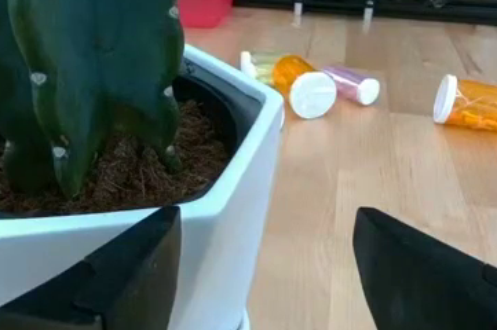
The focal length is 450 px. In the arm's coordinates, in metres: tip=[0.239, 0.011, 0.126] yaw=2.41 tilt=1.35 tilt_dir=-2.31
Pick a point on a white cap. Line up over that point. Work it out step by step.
White cap: at (314, 90)
Where the gripper would land: below the picture
Offset right in the picture ≈ 0.075 m
Offset up in the picture ≈ 0.310 m
Picture right, in the arm's axes = (cos(yaw), sin(yaw)) = (cos(2.41), sin(2.41)) = (-0.744, 0.668)
Picture up, in the arm's axes = (-sin(yaw), cos(yaw)) = (-0.668, -0.744)
Move = offset right × picture right + offset up × picture up = 0.075 × (-0.744, 0.668) + 0.310 × (-0.668, -0.744) = (-0.263, -0.181) m
Goal = tip + move = (0.239, 0.011) + (-0.263, -0.181) = (-0.024, -0.170) m
Distance to move = √((-0.263)² + (-0.181)²) = 0.319 m
Already lined up (within 0.02 m)? 0.319 ≥ 0.02, so no
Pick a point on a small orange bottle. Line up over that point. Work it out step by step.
Small orange bottle: at (477, 105)
Where the gripper would land: below the picture
Offset right in the picture ≈ 0.223 m
Offset up in the picture ≈ 0.288 m
Picture right, in the arm's axes = (cos(yaw), sin(yaw)) = (cos(2.41), sin(2.41)) = (-0.744, 0.668)
Picture up, in the arm's axes = (-sin(yaw), cos(yaw)) = (-0.668, -0.744)
Move = offset right × picture right + offset up × picture up = 0.223 × (-0.744, 0.668) + 0.288 × (-0.668, -0.744) = (-0.358, -0.065) m
Goal = tip + move = (0.239, 0.011) + (-0.358, -0.065) = (-0.119, -0.054) m
Distance to move = √((-0.358)² + (-0.065)²) = 0.364 m
Already lined up (within 0.02 m)? 0.364 ≥ 0.02, so no
